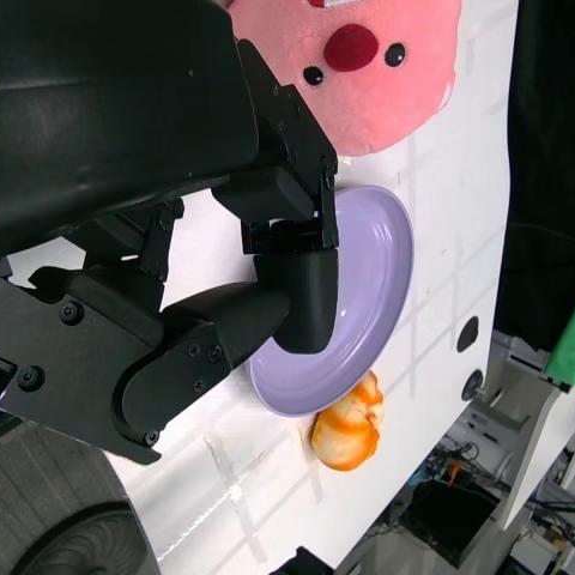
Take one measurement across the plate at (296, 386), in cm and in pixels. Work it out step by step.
Physical span ≈ 20.7 cm
Edge pixels: (285, 414), (398, 199)
Apparent span = sqrt((398 - 285)^2 + (414 - 199)^2) = 243 px
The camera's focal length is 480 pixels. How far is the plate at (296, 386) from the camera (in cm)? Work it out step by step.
Depth = focal length * physical span / apparent span = 480 * 20.7 / 243 = 40.9 cm
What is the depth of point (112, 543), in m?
1.35
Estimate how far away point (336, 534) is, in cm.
64.9
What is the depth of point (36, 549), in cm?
121.0
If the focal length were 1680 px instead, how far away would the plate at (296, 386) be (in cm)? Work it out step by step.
Depth = focal length * physical span / apparent span = 1680 * 20.7 / 243 = 143.1 cm
